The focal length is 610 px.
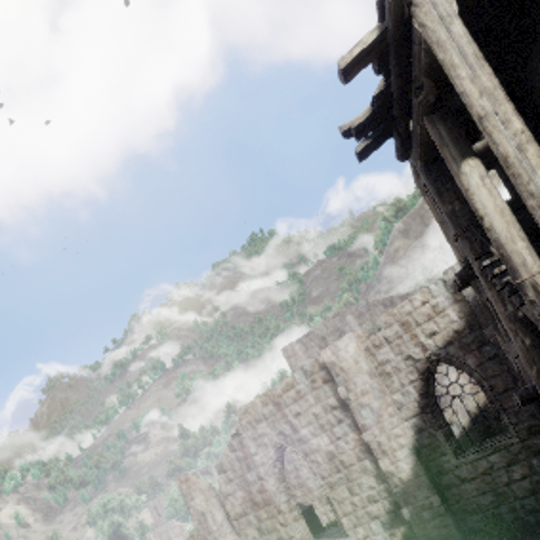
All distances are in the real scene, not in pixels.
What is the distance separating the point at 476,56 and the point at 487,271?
474 cm

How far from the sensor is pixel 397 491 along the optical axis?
18822 mm

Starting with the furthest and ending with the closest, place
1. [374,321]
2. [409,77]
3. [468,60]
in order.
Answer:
1. [374,321]
2. [409,77]
3. [468,60]

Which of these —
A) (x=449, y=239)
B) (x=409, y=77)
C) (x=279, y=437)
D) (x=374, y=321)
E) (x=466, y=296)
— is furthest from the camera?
(x=279, y=437)

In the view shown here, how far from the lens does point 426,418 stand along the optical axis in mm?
18768

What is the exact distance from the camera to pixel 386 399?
1920 centimetres

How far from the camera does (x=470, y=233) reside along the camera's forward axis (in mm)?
12022

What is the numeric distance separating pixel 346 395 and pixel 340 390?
0.26m

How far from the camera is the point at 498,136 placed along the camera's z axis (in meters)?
7.77

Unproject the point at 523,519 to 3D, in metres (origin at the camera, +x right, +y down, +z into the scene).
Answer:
(7.16, 7.20, 17.01)

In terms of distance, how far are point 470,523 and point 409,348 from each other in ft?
18.3

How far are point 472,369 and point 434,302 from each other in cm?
226

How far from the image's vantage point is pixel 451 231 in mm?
13701

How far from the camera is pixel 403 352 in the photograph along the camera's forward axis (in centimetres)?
1927

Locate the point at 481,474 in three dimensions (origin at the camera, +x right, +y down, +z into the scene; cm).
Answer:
(618, 612, 1775)

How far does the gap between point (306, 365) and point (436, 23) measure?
1448 cm

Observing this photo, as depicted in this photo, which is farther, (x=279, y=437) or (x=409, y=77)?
(x=279, y=437)

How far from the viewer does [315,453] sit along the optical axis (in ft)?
68.8

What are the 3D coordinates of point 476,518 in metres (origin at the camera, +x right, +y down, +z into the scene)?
(6.11, 7.50, 17.77)

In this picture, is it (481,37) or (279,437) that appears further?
(279,437)

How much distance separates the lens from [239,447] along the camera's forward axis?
2294 cm

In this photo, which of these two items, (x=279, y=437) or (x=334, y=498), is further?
(x=279, y=437)

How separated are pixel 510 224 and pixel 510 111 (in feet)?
7.71
